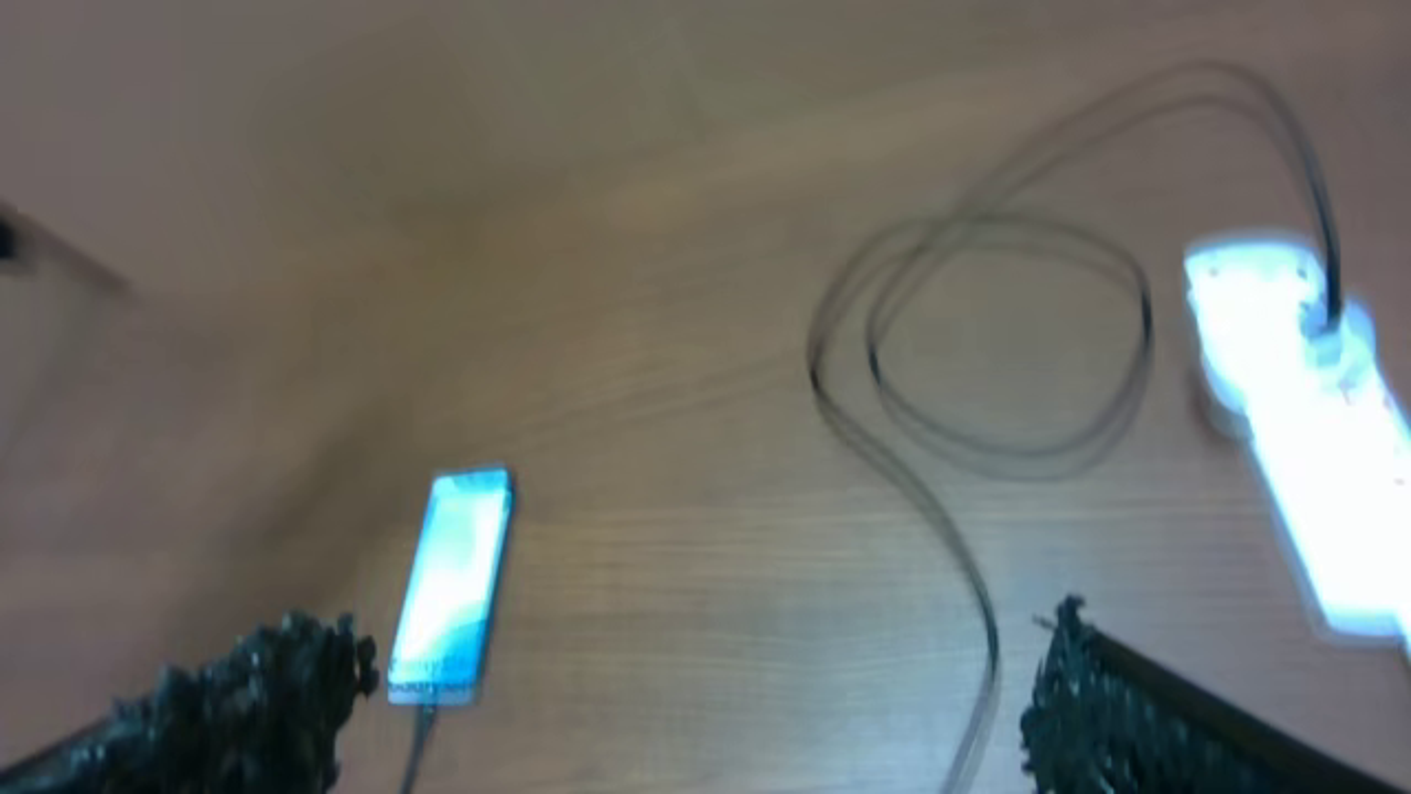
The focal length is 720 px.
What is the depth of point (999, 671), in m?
0.376
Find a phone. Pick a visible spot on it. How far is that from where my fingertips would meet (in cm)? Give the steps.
Where the fingertips would meet: at (697, 656), depth: about 9.5 cm
Phone: at (448, 607), depth: about 51.2 cm
Ahead = object depth - fingertip depth = 51.2 - 9.5 = 41.7 cm
Right of the fingertips: about -18.0 cm
Down from the fingertips: about 11.9 cm
Distance = sqrt(ahead^2 + right^2 + down^2) = sqrt(41.7^2 + (-18.0)^2 + 11.9^2) = 47.0 cm
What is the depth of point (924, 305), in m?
0.504
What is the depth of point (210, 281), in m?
0.898
